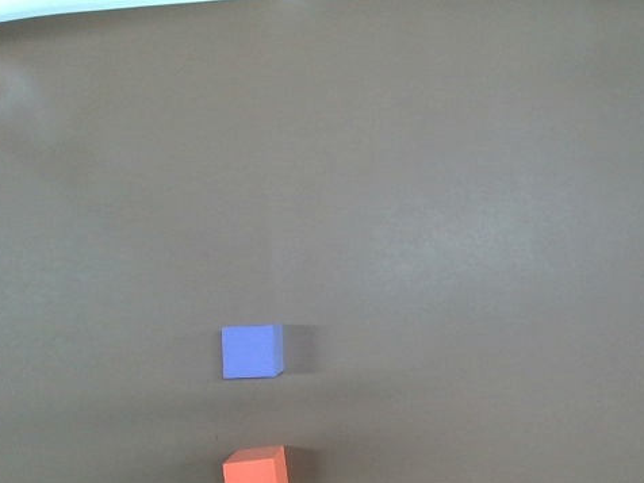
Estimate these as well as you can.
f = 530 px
### If pixel rows were numbered from the bottom of the photo upward, which of the small light blue block at <252, 348> or the orange block at <255, 472> would sit on a higher-numbered row? Return JSON.
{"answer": "the small light blue block"}

### Counting pixel rows from the top of the image, which of the orange block at <255, 472> or the small light blue block at <252, 348> has the lower row index? Return JSON.
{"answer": "the small light blue block"}

